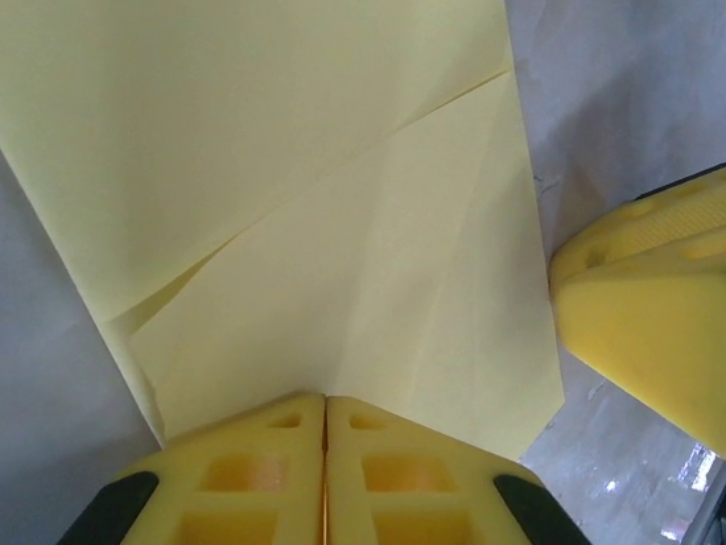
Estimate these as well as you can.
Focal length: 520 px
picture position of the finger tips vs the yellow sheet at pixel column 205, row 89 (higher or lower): lower
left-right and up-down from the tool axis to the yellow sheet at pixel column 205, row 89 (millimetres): 17 to the left; 58 up
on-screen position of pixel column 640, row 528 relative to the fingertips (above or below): below
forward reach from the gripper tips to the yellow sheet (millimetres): 6
